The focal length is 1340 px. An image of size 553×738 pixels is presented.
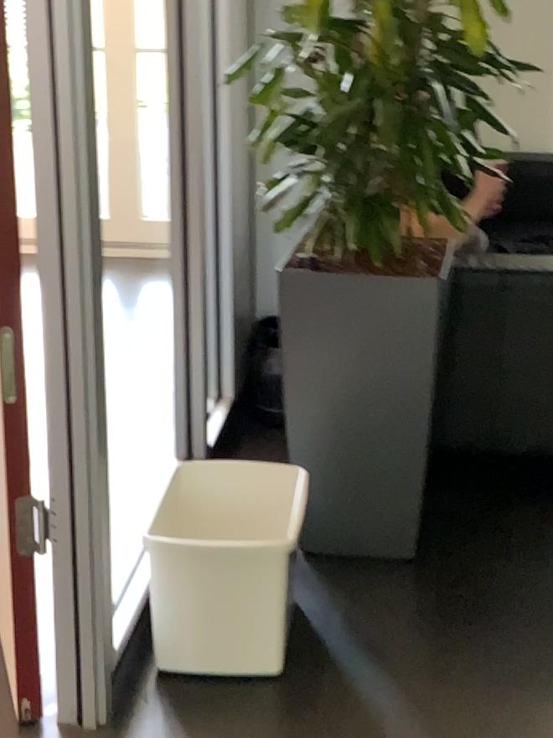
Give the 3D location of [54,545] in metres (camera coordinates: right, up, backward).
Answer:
(-0.42, -0.33, -2.59)

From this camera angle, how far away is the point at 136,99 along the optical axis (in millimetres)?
3306

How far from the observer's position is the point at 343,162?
3.04 meters

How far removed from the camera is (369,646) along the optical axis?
118 inches

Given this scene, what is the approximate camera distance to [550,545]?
3.44 metres

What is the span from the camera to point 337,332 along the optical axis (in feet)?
10.4

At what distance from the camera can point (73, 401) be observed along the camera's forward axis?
2.50m

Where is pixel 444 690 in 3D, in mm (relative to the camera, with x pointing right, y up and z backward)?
(350, -666, -2832)

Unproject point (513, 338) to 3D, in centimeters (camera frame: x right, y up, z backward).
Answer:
(63, 8, -355)

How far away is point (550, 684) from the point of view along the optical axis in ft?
9.35

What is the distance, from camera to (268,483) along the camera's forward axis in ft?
10.1

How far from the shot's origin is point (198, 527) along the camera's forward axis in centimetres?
286
